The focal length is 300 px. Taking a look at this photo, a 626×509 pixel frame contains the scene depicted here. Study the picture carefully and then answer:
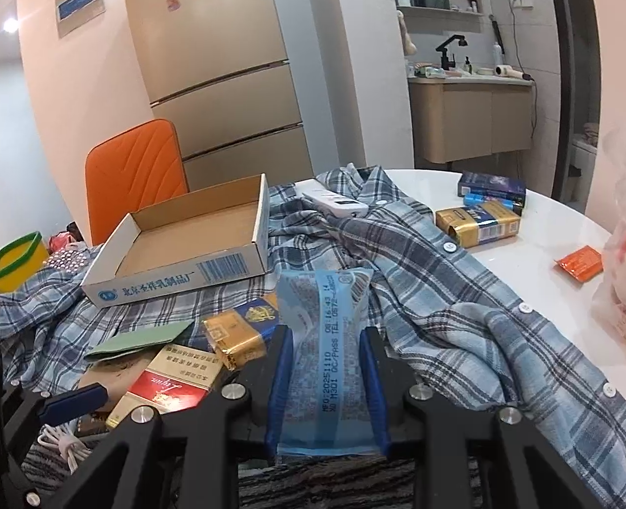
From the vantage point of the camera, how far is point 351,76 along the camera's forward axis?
3.561 ft

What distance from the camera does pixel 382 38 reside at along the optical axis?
98.2 cm

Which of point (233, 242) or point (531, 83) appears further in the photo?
point (531, 83)

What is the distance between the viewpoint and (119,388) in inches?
6.77

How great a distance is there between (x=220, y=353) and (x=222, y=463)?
0.485 ft

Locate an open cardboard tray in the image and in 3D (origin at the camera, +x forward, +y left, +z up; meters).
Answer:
(185, 242), at (0.394, 0.177, 0.016)

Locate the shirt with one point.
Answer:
(471,302)

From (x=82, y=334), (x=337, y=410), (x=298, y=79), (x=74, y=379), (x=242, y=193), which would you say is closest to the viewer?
(x=337, y=410)

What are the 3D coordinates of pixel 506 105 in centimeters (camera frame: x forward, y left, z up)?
(120.3, -100.2, 78.4)

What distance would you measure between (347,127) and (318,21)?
599mm

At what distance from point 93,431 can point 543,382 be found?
1.007 feet

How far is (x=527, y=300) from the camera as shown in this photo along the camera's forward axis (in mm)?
211

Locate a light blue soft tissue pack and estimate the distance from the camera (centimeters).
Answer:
(323, 336), 10.2 centimeters

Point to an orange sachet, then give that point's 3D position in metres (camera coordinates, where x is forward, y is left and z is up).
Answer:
(580, 262), at (0.220, -0.272, -0.008)

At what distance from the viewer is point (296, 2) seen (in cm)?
119.0

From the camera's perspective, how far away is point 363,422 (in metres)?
0.088

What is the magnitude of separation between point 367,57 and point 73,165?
1.681m

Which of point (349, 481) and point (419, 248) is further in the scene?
point (419, 248)

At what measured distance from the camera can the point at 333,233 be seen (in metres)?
0.324

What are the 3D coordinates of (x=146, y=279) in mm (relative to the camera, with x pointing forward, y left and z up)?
(293, 181, -27)

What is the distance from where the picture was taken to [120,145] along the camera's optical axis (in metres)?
0.610
